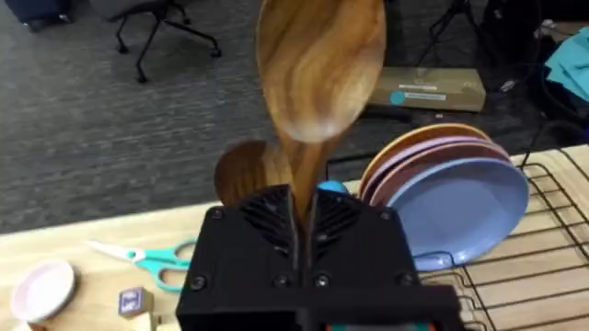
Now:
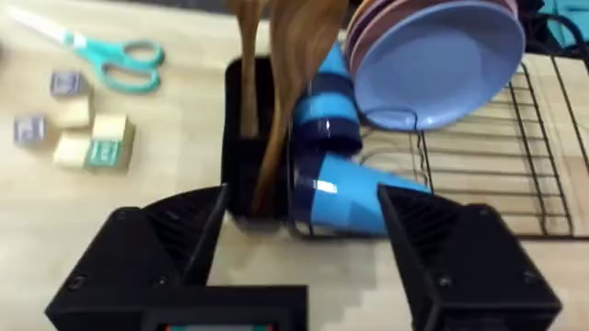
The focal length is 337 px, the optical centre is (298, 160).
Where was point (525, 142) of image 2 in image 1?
[582, 249]
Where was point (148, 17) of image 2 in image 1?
[192, 215]
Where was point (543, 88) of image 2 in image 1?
[575, 182]
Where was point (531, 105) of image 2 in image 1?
[569, 205]
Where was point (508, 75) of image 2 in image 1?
[524, 199]
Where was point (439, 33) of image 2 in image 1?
[442, 185]
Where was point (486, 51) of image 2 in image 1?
[494, 187]
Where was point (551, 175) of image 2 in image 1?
out of view
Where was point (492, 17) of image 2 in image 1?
[485, 165]
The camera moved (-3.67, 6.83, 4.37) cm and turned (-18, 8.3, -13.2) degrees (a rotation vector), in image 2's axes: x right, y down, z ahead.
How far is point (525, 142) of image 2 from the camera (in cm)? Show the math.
In image 1: (582, 249)
Lens distortion: small
Corrected for the turn = (582, 249) rotated by (18, -8.3, 13.2) degrees = (484, 187)
Shift in y = 187 - 142 = 45 px
Pixels from centre = 187 - 160 = 27 px
Depth = (focal length * move down - pixels from centre * move ahead) / shift = (337 * 6.83 - 27 * 4.37) / 45 = (2301.71 - 117.99) / 45 = 2183.72 / 45 = 48.5 cm
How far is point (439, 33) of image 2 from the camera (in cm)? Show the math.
In image 1: (442, 185)
Lens distortion: small
Corrected for the turn = (442, 185) rotated by (18, -8.3, 13.2) degrees = (392, 106)
Shift in y = 106 - 33 = 73 px
Pixels from centre = 106 - 160 = -54 px
Depth = (focal length * move down - pixels from centre * move ahead) / shift = (337 * 6.83 - (-54) * 4.37) / 73 = (2301.71 - (-235.98)) / 73 = 2537.69 / 73 = 34.8 cm
